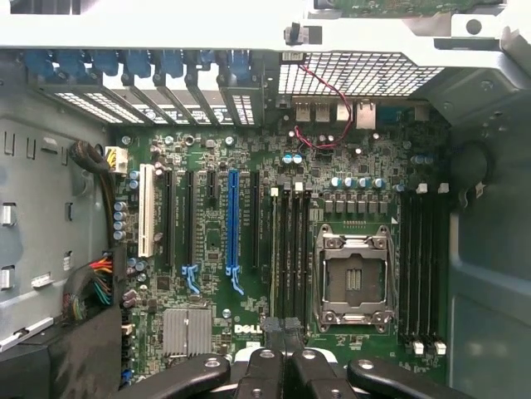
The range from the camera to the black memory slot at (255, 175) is 30 centimetres.
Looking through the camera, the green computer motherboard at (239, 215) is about 32 centimetres away.
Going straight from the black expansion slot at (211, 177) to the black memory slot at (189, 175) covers 2 centimetres.
